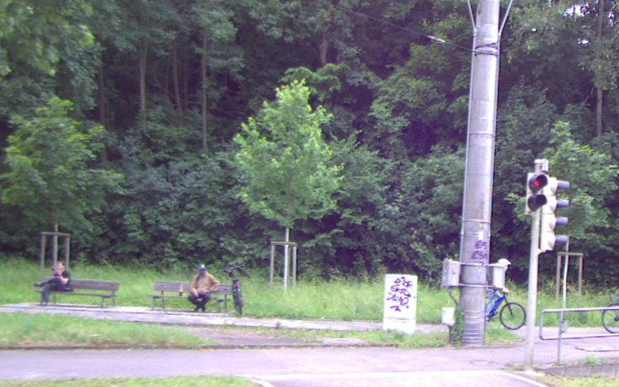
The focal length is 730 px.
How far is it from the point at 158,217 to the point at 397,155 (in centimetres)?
1055

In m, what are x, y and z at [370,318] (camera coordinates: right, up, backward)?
(1.29, -2.55, -15.30)

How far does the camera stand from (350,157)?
102 ft

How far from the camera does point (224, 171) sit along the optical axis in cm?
3297

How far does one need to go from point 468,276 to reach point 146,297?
10486 millimetres

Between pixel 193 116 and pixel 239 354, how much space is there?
27547 mm

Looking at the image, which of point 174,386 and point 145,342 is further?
point 145,342

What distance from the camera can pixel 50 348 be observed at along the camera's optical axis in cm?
1111

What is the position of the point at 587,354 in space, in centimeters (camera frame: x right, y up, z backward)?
(464, -256, -1149)

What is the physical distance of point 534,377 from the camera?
366 inches

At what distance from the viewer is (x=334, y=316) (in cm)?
1689

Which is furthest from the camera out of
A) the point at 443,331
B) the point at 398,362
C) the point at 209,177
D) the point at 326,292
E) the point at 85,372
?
the point at 209,177

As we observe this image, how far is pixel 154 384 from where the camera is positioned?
8.56 meters

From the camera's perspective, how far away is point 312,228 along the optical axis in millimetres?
30584

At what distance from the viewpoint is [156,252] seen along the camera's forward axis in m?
33.0

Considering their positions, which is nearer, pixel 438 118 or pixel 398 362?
pixel 398 362

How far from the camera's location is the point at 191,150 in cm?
3728

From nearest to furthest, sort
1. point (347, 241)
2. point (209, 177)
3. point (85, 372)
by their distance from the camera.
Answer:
point (85, 372)
point (347, 241)
point (209, 177)

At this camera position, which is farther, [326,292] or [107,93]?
[107,93]

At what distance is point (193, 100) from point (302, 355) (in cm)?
3317

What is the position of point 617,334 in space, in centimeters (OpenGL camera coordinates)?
(644, -278, -1433)

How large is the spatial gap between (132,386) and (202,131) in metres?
28.6

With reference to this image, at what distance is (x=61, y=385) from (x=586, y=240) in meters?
21.6
